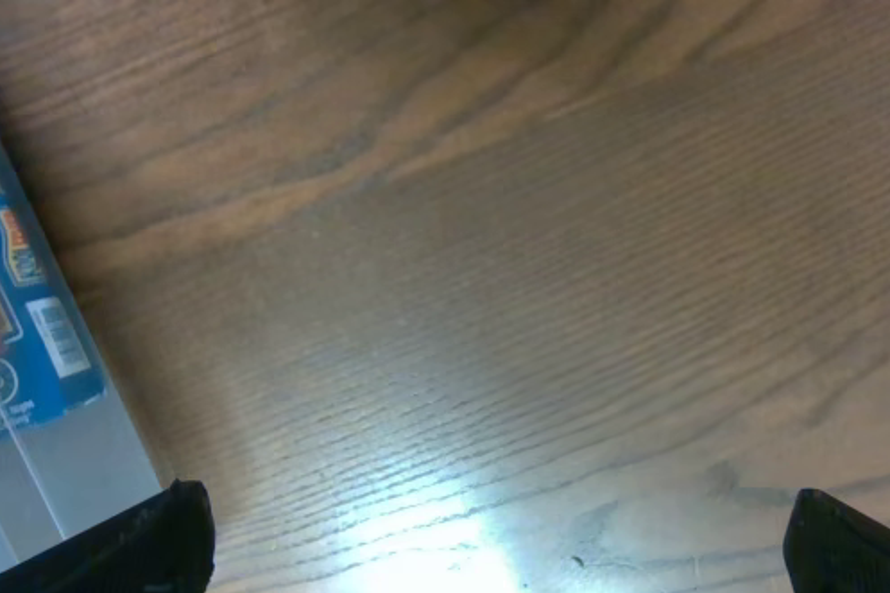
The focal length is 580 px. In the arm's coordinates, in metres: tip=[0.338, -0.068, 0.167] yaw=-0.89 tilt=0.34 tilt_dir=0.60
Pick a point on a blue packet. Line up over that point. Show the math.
Blue packet: pixel (4, 310)
Where the gripper would land: (488, 358)
Error right in the image ≈ -0.199 m
Error up in the image ≈ 0.024 m
Image right, in the arm's axes = (cos(yaw), sin(yaw)) = (cos(-0.89), sin(-0.89)) = (0.629, -0.777)
Image up, in the arm's axes = (-sin(yaw), cos(yaw)) = (0.777, 0.629)
Move = error right * image right + error up * image up = -0.199 * (0.629, -0.777) + 0.024 * (0.777, 0.629) = (-0.107, 0.170) m
New position = tip + move = (0.338, -0.068) + (-0.107, 0.170) = (0.231, 0.102) m
Length of the move = sqrt((-0.107)^2 + 0.170^2) = 0.201 m
Lined up already (within 0.02 m)? 0.201 >= 0.02, so no
